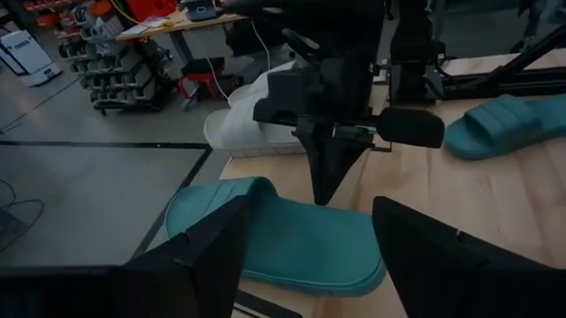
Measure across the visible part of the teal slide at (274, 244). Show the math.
Real size: about 8.9 cm
Edge pixels: (261, 281), (290, 201)
Size in the image = sqrt((290 - 261)^2 + (281 - 201)^2) = 85 px
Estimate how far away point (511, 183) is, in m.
0.462
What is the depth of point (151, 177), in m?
2.166
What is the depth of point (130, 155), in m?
2.466
